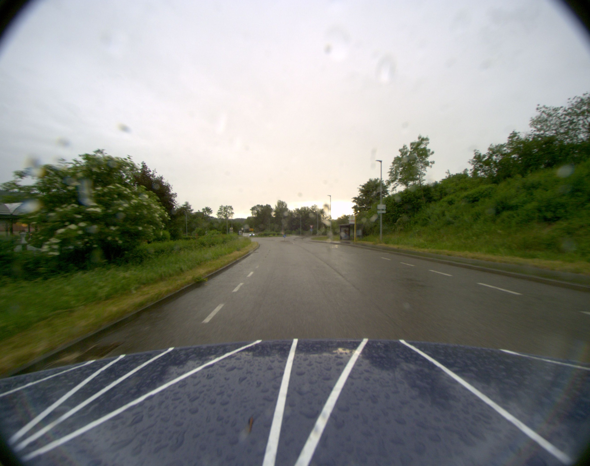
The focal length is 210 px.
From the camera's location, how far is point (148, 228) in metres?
8.11

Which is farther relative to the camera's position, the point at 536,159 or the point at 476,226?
the point at 536,159

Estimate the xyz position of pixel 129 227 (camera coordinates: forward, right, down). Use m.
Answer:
(7.27, -5.83, -0.26)

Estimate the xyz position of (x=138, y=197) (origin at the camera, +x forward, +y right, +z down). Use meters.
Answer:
(8.32, -6.34, -1.52)

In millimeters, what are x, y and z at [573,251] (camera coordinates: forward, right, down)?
(6800, 9093, 542)

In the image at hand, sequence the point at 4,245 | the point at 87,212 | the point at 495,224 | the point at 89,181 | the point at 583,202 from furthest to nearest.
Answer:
the point at 495,224 → the point at 583,202 → the point at 89,181 → the point at 87,212 → the point at 4,245

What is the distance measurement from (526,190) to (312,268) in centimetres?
1411

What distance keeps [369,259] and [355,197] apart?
29.4m

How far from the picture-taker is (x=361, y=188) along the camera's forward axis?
39.4 m

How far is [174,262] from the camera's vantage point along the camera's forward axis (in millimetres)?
9157

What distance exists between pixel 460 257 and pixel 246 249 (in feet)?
52.9

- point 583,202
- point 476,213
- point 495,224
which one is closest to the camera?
point 583,202

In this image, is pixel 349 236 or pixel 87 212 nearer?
pixel 87 212

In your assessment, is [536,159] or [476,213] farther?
[536,159]

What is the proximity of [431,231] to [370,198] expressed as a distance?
2185 centimetres

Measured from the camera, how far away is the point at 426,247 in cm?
1419

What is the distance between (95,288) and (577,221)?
52.9ft

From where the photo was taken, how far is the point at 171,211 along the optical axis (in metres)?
19.2

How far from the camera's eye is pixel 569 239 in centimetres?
772

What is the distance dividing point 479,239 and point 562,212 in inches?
122

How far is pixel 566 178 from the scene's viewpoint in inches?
389

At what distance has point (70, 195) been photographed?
6.03m

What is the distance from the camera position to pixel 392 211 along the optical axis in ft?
72.5
